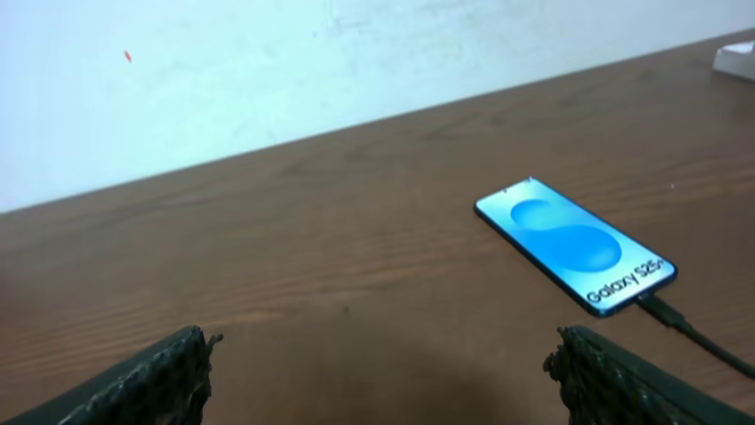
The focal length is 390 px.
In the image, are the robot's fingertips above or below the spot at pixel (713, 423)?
Above
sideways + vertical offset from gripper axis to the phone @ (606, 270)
Right 6.5 in, down 3.5 in
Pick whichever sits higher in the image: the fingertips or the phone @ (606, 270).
The phone @ (606, 270)
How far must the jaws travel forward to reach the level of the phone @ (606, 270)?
~6.4 in
